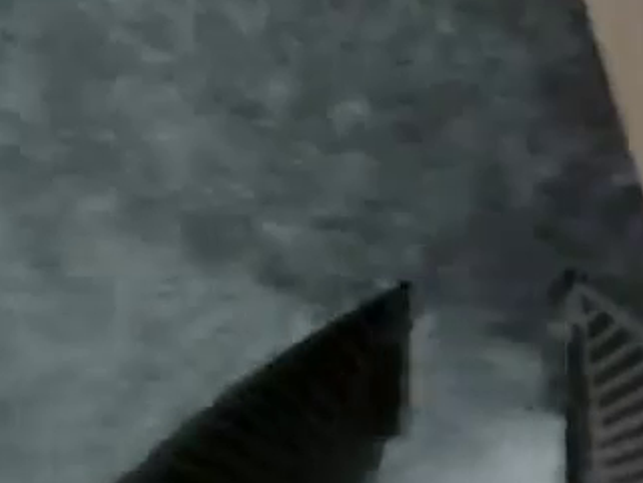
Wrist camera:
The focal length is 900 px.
What's the spatial distance between point (x=429, y=469) and point (x=309, y=131), in millimetres? around 43 mm
What's the spatial distance between point (x=75, y=87) and point (x=365, y=241), in millimetres? around 37 mm
What's the spatial distance between point (x=289, y=459) and point (x=273, y=179), in millimetres? around 31 mm
What's the depth to point (x=365, y=241), in millimetres? around 103 mm
depth from camera for point (x=273, y=179)
(Unit: millimetres) around 103 mm
How far back from the lens is point (x=289, y=459), in millimetres? around 101 mm
